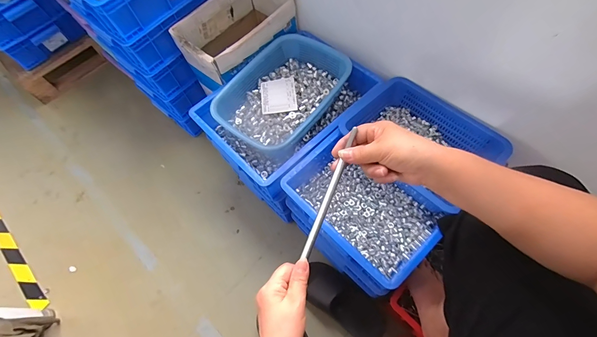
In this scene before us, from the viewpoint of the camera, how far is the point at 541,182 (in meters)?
0.31

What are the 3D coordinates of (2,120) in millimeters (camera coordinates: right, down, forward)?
(-1239, -199, 1209)

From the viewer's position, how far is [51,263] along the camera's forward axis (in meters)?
0.91

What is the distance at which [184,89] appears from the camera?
36.55 inches

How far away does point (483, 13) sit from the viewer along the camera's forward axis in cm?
53.5

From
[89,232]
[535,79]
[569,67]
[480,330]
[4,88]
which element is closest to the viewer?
[480,330]

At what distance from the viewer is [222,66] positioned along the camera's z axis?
0.73 meters

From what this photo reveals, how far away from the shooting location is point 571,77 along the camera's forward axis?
498mm

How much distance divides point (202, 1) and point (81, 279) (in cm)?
91.0

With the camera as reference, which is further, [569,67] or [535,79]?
[535,79]

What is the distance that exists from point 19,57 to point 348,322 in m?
1.51

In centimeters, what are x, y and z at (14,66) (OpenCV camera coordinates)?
(-113.5, -40.9, 115.6)

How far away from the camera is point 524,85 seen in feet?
1.86

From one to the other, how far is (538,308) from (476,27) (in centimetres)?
49.5

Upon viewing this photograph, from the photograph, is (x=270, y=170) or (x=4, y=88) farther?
(x=4, y=88)

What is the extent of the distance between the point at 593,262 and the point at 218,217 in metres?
0.85

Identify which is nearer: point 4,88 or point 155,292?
point 155,292

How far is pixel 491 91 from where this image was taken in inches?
24.53

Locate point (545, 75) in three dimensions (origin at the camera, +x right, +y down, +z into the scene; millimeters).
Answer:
(449, -168, 524)

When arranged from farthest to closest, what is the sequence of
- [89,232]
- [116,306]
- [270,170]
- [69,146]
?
1. [69,146]
2. [89,232]
3. [116,306]
4. [270,170]

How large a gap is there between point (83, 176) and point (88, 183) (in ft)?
0.12

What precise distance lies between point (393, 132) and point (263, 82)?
51.4cm

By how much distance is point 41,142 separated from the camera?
3.611 ft
